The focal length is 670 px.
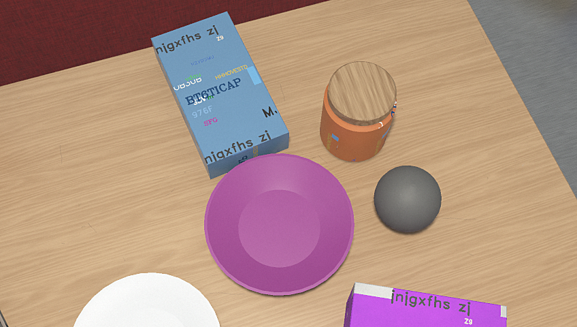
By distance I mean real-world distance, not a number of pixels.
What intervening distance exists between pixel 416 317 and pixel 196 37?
38.2 cm

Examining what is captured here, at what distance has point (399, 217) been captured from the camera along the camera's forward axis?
648 millimetres

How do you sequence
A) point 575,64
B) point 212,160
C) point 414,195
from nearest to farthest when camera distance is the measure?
1. point 414,195
2. point 212,160
3. point 575,64

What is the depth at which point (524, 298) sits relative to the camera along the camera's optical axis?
26.27 inches

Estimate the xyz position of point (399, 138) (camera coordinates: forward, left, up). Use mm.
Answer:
(740, -121, 27)

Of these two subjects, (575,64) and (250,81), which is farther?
(575,64)

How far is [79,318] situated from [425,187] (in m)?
0.351

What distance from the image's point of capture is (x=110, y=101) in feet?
2.470

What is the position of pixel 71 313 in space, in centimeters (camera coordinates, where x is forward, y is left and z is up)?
(65.3, 21.1, -14.5)

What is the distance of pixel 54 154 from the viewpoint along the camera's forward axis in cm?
72.4

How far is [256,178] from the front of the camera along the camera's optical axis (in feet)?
2.307

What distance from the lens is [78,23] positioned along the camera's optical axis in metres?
1.149

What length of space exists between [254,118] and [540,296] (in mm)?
339

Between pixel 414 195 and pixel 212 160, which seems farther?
pixel 212 160

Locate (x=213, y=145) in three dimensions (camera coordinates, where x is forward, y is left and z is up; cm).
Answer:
(68.9, 7.7, 1.8)

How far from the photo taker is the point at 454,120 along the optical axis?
0.750 meters

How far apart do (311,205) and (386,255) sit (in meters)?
0.092

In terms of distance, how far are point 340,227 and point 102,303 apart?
0.243m

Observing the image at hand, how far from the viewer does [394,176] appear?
2.150ft

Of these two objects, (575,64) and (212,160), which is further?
(575,64)

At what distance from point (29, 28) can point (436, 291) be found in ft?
2.668

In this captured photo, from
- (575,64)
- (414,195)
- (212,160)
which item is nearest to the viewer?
(414,195)

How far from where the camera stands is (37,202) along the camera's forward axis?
70.1 cm
